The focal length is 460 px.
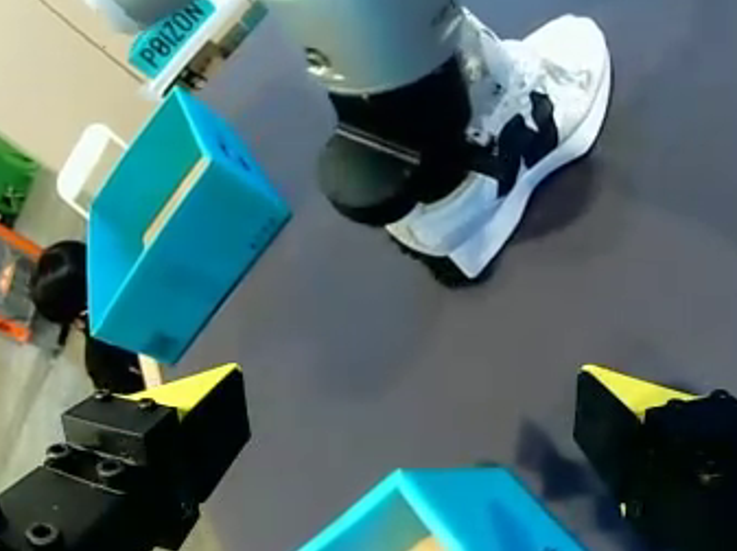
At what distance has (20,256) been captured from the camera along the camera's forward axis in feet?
9.89

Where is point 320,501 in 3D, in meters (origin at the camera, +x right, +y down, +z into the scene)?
(-0.051, 0.225, 0.418)

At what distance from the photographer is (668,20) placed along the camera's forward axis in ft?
1.17

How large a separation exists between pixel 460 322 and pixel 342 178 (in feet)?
0.60

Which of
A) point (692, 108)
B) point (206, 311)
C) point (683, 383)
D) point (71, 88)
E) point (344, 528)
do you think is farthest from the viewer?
point (71, 88)

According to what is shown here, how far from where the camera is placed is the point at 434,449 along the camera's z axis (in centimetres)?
37.3

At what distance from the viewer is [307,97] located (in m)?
0.71

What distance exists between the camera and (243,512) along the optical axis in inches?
18.53

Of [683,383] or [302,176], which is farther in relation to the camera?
[302,176]

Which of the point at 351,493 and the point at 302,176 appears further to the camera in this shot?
the point at 302,176

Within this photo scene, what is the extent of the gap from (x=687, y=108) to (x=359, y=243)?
0.37 m

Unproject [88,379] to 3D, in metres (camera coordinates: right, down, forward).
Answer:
(-1.912, 0.780, 2.706)

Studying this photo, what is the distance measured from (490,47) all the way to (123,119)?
8.619ft

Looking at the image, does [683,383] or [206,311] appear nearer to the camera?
[683,383]

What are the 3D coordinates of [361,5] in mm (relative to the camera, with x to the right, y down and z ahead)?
(-5, -111, 168)

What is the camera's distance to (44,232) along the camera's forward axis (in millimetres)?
4509

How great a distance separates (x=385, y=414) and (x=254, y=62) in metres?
0.82

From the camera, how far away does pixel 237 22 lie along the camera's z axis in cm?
179.7

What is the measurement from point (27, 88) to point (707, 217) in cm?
288.7

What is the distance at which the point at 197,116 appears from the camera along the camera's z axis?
65.9cm

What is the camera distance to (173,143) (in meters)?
0.81

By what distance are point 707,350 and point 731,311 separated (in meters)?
0.04

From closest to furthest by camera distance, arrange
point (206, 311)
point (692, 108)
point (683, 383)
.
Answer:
1. point (683, 383)
2. point (692, 108)
3. point (206, 311)
